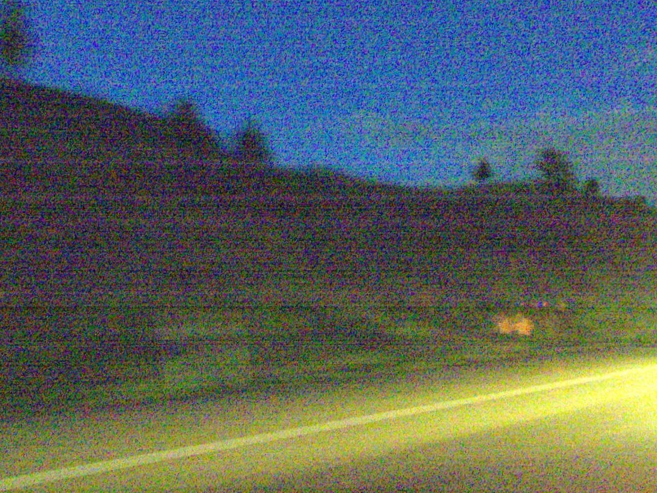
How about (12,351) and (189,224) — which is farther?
(189,224)

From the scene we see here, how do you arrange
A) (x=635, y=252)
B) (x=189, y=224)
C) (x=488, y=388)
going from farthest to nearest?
(x=635, y=252) > (x=189, y=224) > (x=488, y=388)

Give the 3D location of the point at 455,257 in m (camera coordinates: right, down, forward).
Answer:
(4.93, 0.44, 27.89)

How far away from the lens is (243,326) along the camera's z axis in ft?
54.0

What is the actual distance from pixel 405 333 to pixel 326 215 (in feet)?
27.0

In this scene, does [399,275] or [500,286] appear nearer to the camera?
[399,275]

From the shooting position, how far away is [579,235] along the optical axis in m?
42.0

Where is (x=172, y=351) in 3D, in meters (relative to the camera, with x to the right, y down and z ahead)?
(-3.23, 2.08, 13.93)

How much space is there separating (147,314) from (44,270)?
247 centimetres

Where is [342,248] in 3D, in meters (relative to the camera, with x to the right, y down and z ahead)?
(0.41, 0.09, 23.44)

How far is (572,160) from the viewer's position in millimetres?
52829

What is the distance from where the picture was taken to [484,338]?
20176 mm

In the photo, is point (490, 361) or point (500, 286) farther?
point (500, 286)

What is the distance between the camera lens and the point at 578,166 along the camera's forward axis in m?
52.9

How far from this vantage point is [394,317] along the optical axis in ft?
68.1

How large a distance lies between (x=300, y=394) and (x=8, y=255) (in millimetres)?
8345

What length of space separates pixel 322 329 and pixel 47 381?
845 cm

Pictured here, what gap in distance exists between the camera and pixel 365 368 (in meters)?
14.2

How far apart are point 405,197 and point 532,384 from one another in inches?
881

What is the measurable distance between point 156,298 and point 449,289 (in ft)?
39.1

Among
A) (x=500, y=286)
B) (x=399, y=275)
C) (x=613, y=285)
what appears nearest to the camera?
(x=399, y=275)

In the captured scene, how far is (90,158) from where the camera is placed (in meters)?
21.8

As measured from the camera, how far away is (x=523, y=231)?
36.7 meters
